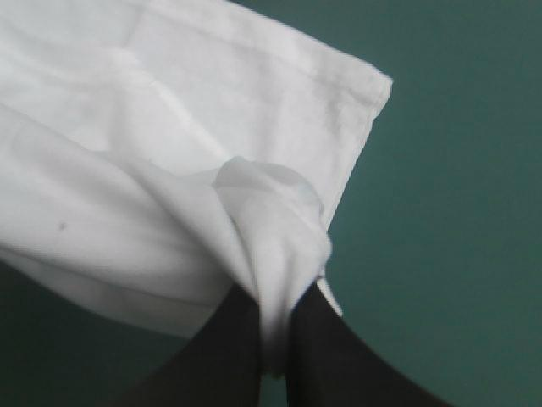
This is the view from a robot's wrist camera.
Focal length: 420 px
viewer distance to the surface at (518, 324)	262 mm.
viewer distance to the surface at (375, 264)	260 mm.
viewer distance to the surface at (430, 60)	291 mm.
